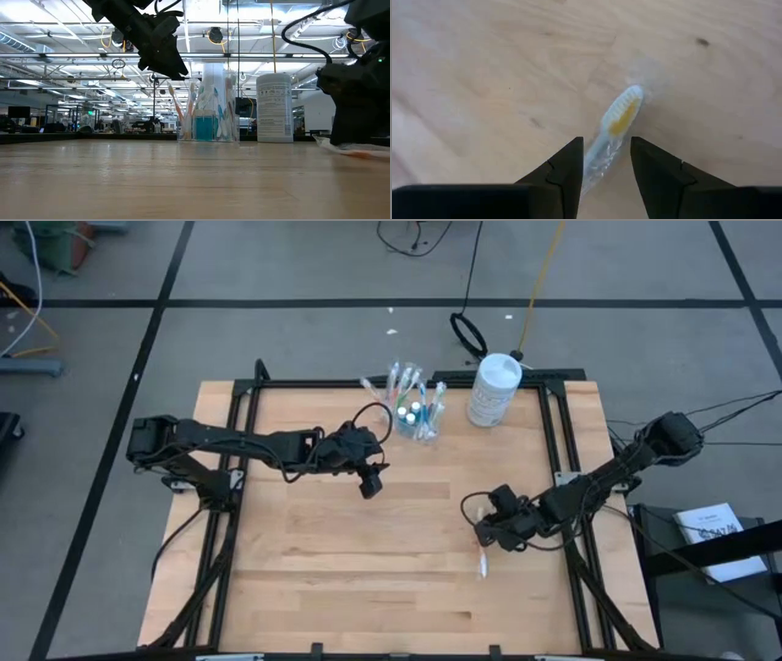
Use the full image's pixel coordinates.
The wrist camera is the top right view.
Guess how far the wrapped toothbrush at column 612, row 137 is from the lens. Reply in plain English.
Depth: 12.3 cm.
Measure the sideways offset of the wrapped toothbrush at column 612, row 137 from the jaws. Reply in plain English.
It's 0.4 cm to the right.
